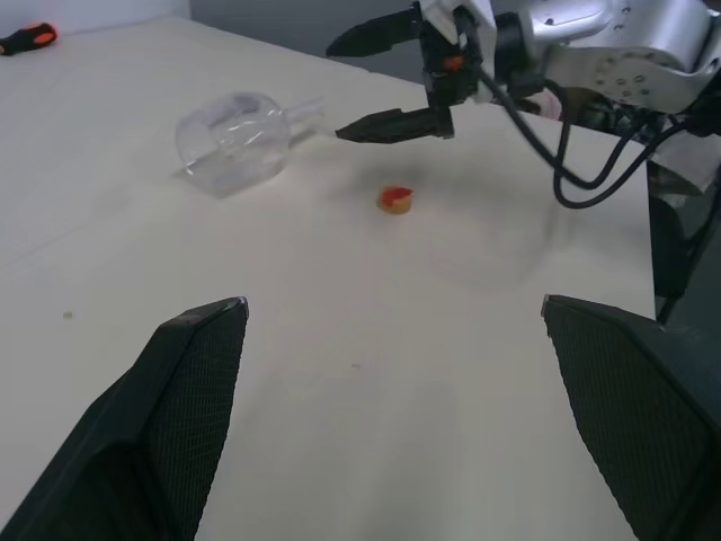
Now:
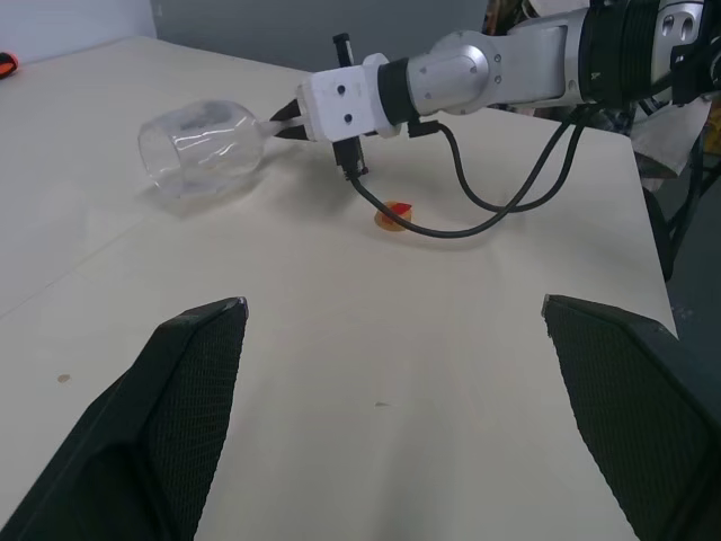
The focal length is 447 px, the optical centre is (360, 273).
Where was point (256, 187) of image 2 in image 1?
[279, 172]
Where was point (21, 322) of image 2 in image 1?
[51, 282]
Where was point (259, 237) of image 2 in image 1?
[279, 220]
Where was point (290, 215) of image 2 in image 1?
[309, 202]
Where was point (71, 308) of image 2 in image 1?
[97, 273]
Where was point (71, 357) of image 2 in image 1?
[95, 318]
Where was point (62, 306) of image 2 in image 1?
[89, 270]
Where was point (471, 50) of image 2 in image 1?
moved
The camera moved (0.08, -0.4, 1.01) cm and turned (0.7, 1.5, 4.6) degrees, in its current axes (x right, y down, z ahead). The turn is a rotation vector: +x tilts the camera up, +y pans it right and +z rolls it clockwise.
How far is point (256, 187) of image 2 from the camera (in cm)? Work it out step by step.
In image 1: (279, 172)
Lens distortion: small
With the camera's turn undone = (279, 172) rotated by (-0.7, -1.5, -4.6) degrees = (259, 184)
Shift in x = 259 − 256 = 3 px, too small to triangulate
Depth by eye ≈ 38.5 cm
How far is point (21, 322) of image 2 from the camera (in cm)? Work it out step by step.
In image 1: (51, 282)
Lens distortion: small
With the camera's turn undone = (51, 282) rotated by (-0.7, -1.5, -4.6) degrees = (35, 313)
Shift in x = 35 − 21 = 14 px
Pixels from centre = 35 − 360 = -325 px
Depth = (focal length × move right − pixels from centre × move ahead) / shift = (447 × 0.08 − (-325) × 1.01) / 14 = (35.76 − (-328.25)) / 14 = 364.01 / 14 = 26.0 cm
